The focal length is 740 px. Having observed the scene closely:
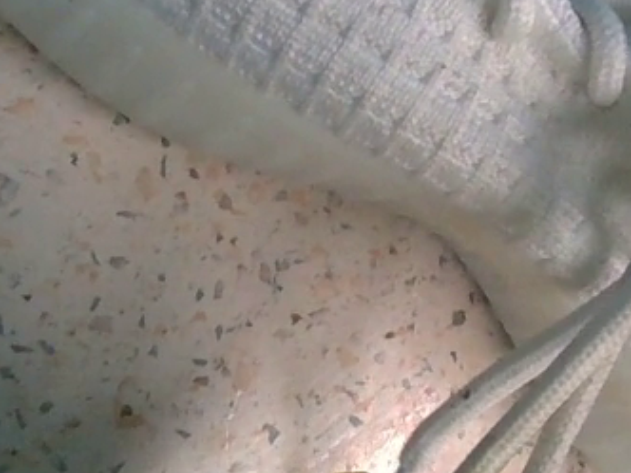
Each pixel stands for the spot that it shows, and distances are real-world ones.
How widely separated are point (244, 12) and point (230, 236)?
4.4 centimetres

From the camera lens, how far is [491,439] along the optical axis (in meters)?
0.10

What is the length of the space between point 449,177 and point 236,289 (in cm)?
4.4

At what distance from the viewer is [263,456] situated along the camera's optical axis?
12.8cm

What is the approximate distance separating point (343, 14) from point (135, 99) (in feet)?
0.11

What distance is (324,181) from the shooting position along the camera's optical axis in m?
0.12

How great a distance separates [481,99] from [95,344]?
6.9 cm

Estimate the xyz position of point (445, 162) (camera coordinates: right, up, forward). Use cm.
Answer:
(1.8, 1.0, 10.3)

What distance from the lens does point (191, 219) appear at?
124 millimetres

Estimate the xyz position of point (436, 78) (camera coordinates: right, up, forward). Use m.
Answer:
(0.016, 0.021, 0.098)

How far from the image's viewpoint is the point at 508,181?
0.10 m

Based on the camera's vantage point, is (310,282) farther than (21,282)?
Yes

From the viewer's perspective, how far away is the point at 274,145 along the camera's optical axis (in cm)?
11.0

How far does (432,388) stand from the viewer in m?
0.15

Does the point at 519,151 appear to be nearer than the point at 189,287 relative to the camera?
Yes

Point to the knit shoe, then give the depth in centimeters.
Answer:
(324, 6), 9.4 centimeters

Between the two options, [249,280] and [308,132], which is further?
[249,280]

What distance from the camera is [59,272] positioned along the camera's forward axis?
0.375 ft
